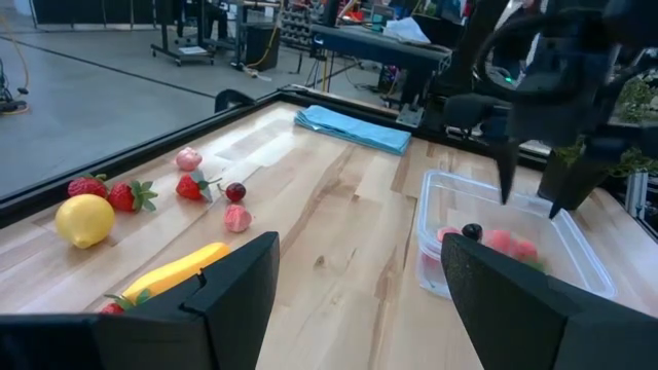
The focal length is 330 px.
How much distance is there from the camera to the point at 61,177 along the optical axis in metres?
0.37

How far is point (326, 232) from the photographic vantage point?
1.277ft

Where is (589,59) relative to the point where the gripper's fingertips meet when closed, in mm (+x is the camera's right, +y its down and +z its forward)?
(155, -102, 101)

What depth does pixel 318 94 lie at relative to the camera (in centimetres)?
83.6

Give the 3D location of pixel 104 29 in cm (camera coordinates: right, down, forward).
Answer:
(-290.9, -203.4, 420.6)

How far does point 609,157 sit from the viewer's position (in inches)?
10.79

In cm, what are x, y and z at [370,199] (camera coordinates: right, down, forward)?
(5.5, 1.6, 47.2)

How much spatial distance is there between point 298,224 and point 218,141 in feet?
0.82

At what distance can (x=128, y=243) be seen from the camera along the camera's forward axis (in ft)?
1.06

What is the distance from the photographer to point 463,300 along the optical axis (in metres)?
0.09

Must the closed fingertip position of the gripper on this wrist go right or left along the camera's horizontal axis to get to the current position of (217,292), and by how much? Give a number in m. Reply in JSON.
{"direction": "left", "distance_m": 0.033}

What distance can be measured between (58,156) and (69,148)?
103 millimetres

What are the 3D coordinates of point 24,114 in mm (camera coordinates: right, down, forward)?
(-2040, -489, 2183)

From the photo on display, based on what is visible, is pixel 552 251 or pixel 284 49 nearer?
pixel 552 251

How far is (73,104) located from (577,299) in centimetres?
313.2

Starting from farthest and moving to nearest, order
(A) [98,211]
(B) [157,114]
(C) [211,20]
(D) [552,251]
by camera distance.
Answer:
(C) [211,20] > (B) [157,114] > (D) [552,251] > (A) [98,211]

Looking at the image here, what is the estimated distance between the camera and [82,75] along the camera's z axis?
2936mm

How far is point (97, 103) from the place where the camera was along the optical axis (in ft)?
8.21

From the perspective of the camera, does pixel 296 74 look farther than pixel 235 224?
Yes

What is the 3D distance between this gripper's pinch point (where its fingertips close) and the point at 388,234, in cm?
30.4

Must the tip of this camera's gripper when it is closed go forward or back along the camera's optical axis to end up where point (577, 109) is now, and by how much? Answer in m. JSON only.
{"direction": "forward", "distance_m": 0.114}

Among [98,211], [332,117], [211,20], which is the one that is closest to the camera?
[98,211]

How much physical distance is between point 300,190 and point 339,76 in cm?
380.9

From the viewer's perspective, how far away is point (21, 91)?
2287mm

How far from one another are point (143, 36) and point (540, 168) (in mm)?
5189

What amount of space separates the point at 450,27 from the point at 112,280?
1.21 meters

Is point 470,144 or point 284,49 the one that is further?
point 284,49
